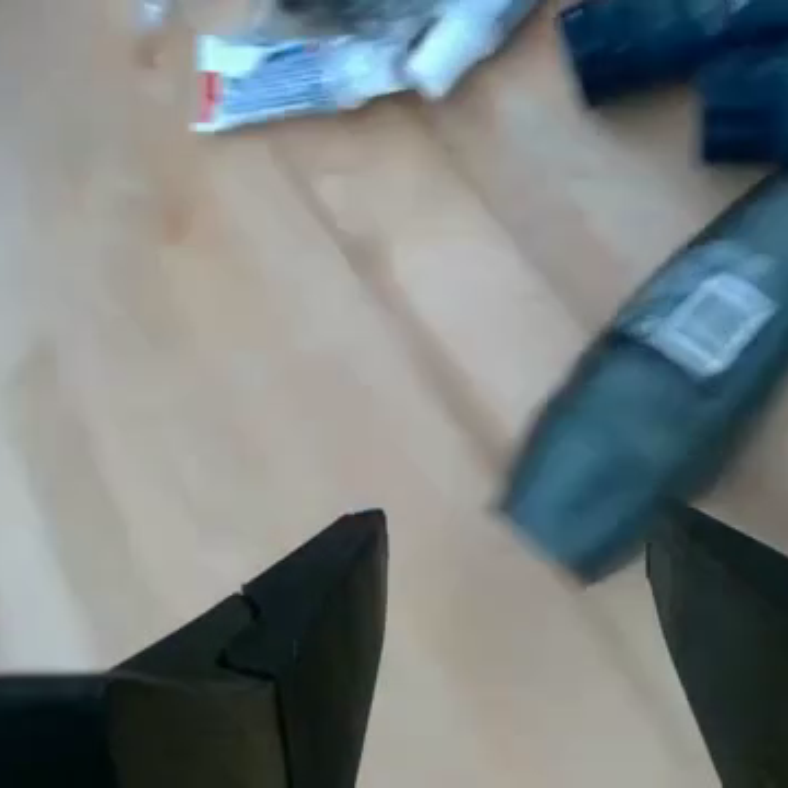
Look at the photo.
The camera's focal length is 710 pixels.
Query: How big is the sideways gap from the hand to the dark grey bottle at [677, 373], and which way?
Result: right by 0.040 metres
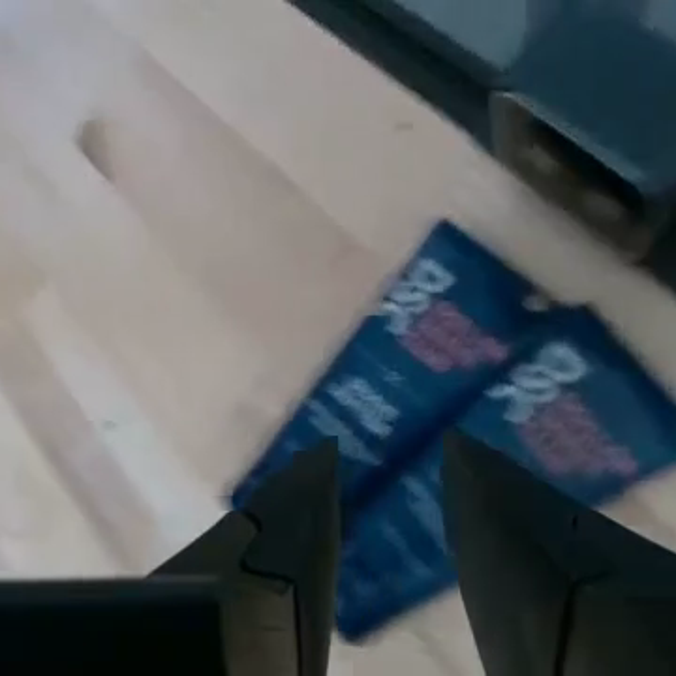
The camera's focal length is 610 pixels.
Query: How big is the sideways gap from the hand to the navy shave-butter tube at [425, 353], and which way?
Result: right by 0.016 metres
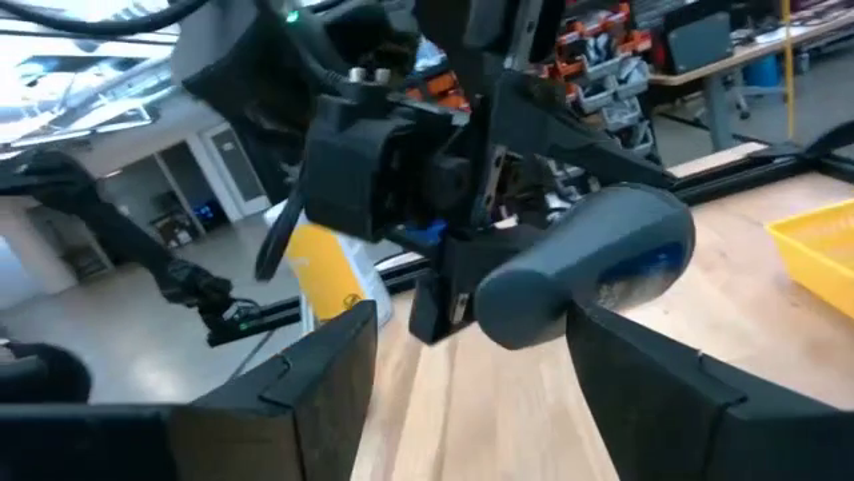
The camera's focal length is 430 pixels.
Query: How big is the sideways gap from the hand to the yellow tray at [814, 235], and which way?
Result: right by 0.339 metres
